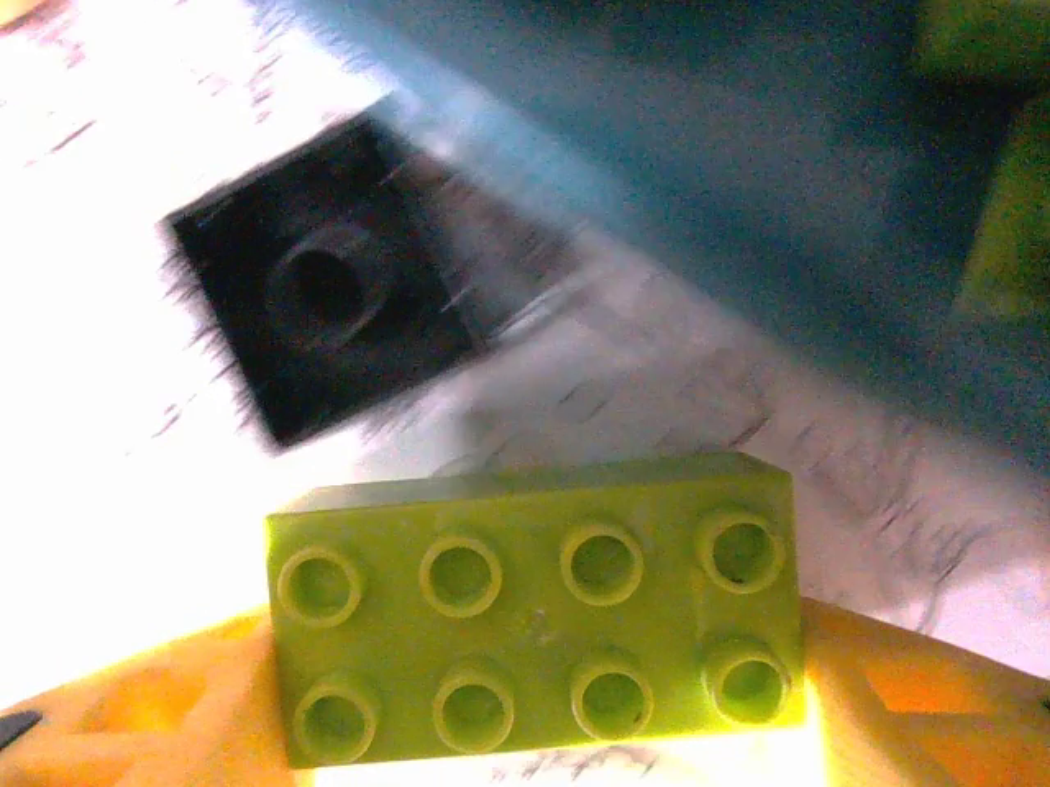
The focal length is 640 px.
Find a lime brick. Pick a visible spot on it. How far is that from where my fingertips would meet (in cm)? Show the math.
Where the fingertips would meet: at (537, 636), depth ≈ 9.3 cm
Lime brick: at (607, 602), depth ≈ 7.3 cm
Forward = object depth − fingertip depth = 7.3 − 9.3 = -2.0 cm
Right of the fingertips ≈ 0.8 cm
Down from the fingertips ≈ -1.2 cm
Total distance = √(forward² + right² + down²) = √((-2.0)² + 0.8² + (-1.2)²) = 2.5 cm
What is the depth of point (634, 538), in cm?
7.4
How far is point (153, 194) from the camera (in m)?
0.097
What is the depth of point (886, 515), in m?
0.094
